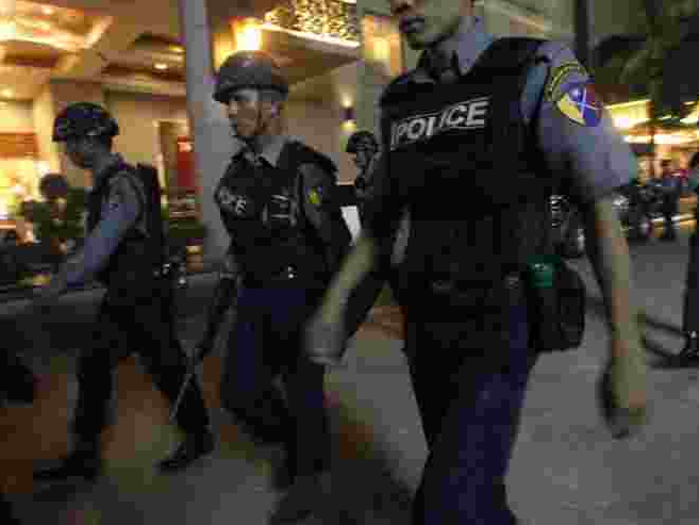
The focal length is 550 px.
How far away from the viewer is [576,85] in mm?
1279

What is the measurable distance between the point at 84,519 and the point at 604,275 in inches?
99.6

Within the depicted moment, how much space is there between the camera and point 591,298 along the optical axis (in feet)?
20.2

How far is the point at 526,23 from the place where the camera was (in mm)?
24041

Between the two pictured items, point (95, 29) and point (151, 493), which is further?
point (95, 29)

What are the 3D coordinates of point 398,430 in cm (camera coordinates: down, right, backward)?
(100, 30, -329)

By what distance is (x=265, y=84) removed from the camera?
245 centimetres

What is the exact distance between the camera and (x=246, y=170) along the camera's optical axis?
8.40 feet

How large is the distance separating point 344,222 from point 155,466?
5.63 ft

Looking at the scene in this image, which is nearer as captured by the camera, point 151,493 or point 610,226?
point 610,226

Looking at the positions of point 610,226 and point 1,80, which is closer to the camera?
point 610,226

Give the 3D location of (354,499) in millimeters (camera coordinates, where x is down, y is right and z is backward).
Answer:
(1082, 28, -2529)

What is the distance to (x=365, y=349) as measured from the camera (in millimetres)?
5142

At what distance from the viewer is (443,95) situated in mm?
1393

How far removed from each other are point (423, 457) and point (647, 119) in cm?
1960

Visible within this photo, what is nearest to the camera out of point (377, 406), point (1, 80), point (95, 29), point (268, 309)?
point (268, 309)

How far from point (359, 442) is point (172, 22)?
1120cm

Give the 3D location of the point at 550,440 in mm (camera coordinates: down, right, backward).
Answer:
(965, 1096, -2962)

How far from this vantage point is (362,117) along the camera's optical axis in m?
17.9

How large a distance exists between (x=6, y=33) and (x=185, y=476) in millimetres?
11707

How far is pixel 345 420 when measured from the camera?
3524 millimetres

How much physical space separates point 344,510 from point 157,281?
4.83 feet

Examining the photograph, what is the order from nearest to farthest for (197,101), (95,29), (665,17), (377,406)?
1. (377,406)
2. (197,101)
3. (95,29)
4. (665,17)
